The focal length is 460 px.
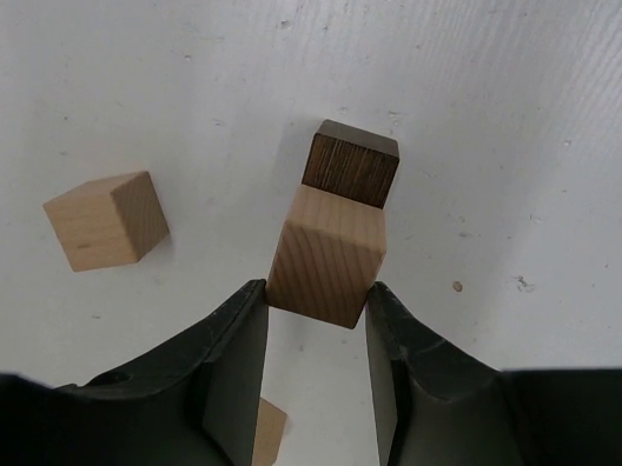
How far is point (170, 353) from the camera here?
89 millimetres

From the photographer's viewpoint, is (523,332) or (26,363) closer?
(523,332)

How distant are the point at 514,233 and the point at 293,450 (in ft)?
0.53

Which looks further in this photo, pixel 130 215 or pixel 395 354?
pixel 130 215

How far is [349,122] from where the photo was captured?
17.6 centimetres

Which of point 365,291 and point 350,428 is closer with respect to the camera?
point 365,291

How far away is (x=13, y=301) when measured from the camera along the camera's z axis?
234 millimetres

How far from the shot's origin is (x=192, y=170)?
0.633 ft

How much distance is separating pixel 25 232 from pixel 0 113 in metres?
0.05

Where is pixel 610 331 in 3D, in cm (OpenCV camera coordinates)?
(13.2, 4.3, 19.5)

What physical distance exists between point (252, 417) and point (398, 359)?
55mm

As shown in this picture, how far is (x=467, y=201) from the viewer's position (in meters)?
0.18

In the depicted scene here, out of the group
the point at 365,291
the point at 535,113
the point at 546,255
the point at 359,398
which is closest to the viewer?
the point at 365,291

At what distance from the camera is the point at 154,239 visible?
0.19m

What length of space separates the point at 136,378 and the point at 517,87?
6.10 inches

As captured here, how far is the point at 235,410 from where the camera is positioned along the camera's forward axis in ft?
0.33

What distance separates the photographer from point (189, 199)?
19.8cm

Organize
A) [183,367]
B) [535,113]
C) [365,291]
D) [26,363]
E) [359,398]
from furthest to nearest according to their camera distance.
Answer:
1. [26,363]
2. [359,398]
3. [535,113]
4. [365,291]
5. [183,367]

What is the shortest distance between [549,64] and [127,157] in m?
0.17

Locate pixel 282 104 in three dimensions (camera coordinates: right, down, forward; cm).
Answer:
(-1.1, -4.9, 17.7)

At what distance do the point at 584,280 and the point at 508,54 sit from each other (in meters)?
0.10

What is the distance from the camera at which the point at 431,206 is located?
0.606 ft

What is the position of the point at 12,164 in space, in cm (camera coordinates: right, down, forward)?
(-12.8, -3.0, 20.3)
